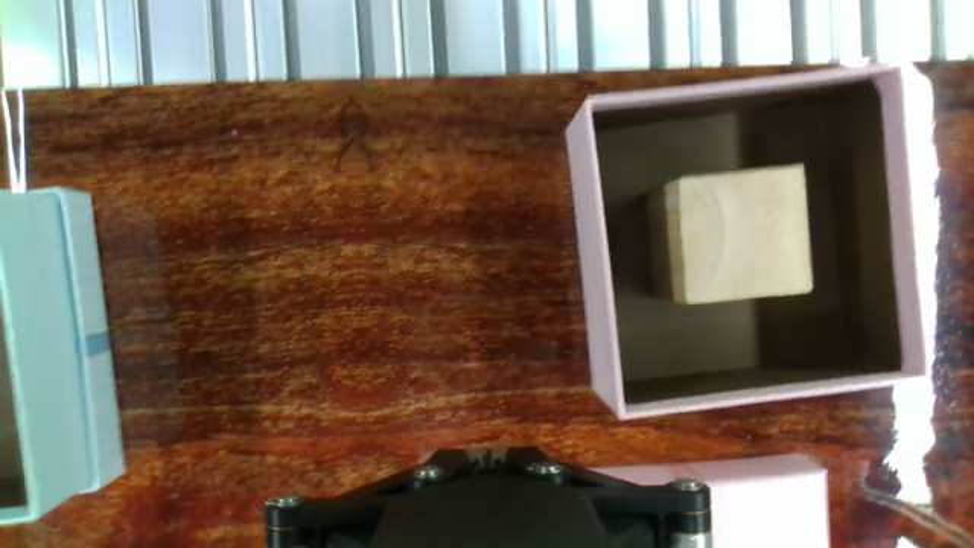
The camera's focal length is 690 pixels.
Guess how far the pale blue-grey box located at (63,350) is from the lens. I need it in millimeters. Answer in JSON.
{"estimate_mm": 333}
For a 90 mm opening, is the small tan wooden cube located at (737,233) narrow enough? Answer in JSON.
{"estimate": true}
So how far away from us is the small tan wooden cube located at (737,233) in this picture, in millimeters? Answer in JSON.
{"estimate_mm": 325}
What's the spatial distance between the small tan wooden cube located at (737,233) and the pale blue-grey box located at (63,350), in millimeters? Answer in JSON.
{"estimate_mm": 328}
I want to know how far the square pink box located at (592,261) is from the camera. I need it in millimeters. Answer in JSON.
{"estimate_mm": 344}
